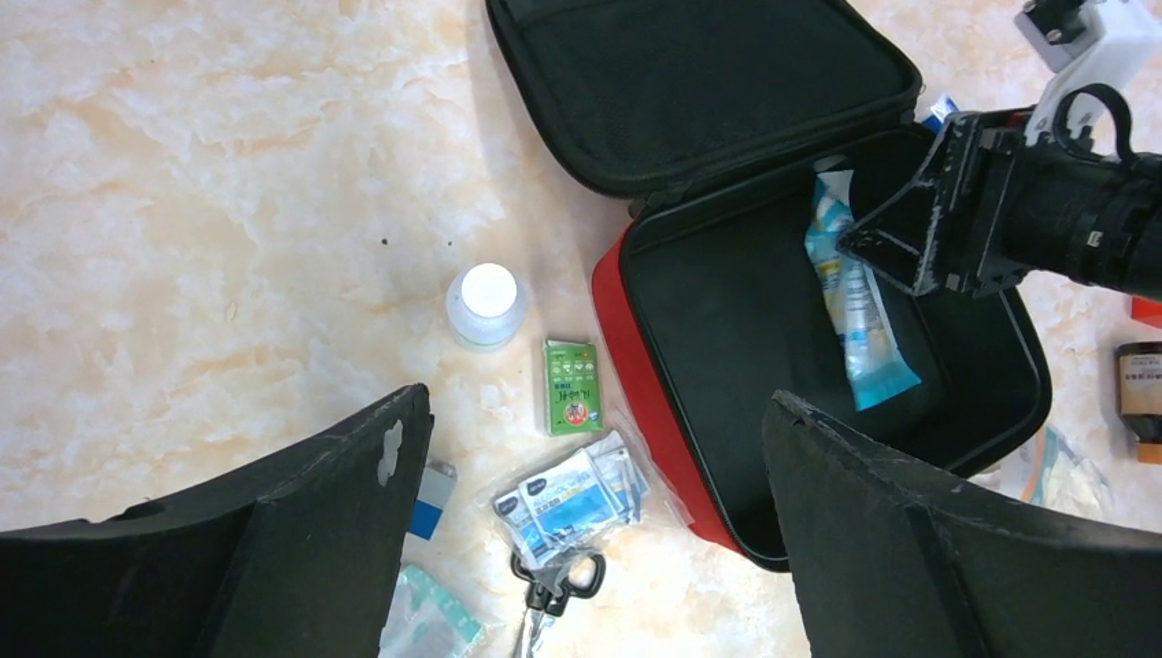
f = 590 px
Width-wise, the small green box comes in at 3.5 cm.
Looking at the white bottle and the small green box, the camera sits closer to the white bottle.
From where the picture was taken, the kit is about 37.4 cm away.
